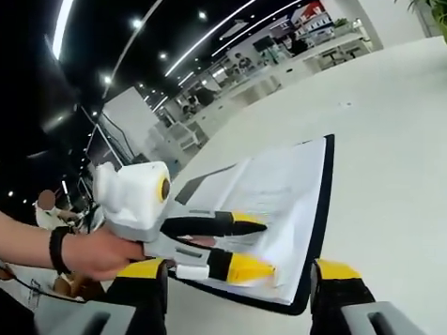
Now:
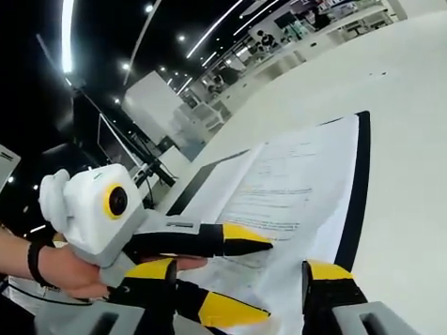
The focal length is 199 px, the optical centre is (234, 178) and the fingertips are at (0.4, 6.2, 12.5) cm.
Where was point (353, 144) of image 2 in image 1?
[321, 159]
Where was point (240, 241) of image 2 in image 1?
[245, 223]
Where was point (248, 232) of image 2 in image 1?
[250, 217]
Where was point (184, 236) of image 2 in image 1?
[204, 219]
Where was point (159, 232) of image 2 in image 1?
[185, 216]
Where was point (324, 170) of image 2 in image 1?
[298, 177]
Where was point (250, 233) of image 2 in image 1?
[251, 217]
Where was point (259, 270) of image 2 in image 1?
[258, 244]
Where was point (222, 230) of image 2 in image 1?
[231, 215]
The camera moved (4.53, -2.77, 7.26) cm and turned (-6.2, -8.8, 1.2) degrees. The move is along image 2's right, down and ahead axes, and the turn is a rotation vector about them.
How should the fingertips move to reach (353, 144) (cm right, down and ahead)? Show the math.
Same point in image 1: (321, 159)
Lens distortion: too large to triangulate
Estimated depth ≈ 20.4 cm
Right of the camera ≈ 14.1 cm
Down from the camera ≈ -4.0 cm
Offset = (right, down, depth) − fingertips = (14.1, -4.0, 20.4) − (0.4, 6.2, 12.5) = (13.7, -10.2, 7.9) cm
Between the fingers? no
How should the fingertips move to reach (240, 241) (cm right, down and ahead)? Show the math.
Same point in image 1: (245, 223)
Lens distortion: small
Corrected for the turn = (245, 223) rotated by (6.2, 8.8, -1.2) degrees = (276, 201)
Parallax in y = 201 − 241 = -40 px
Pixels from centre = 201 − 178 = 23 px
Depth = (focal length × move down − pixels from centre × move ahead) ÷ parallax = (199 × (-2.77) − 23 × 7.26) ÷ (-40) = (-551.23 − 166.98) ÷ (-40) = -718.21 ÷ (-40) = 18.0 cm
Right of the camera ≈ 0.6 cm
Down from the camera ≈ 5.9 cm
Offset = (right, down, depth) − fingertips = (0.6, 5.9, 18.0) − (0.4, 6.2, 12.5) = (0.2, -0.3, 5.5) cm
Between the fingers? no
